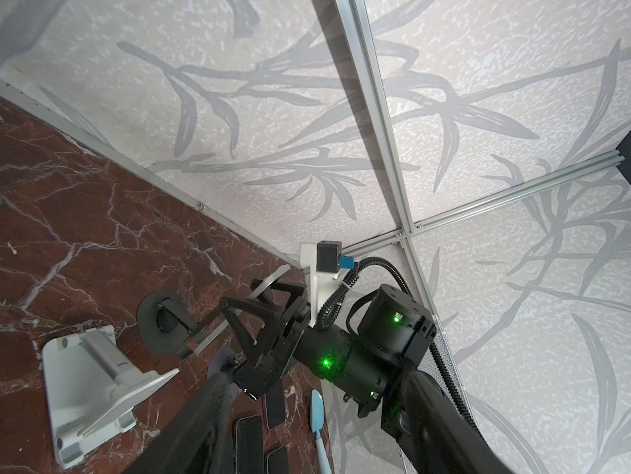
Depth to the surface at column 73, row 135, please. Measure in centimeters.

About 36.3 cm.

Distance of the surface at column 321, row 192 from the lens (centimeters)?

Looks like 64.1 cm.

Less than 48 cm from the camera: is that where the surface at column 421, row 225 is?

No.

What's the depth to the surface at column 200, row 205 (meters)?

The surface at column 200, row 205 sits about 0.565 m away.

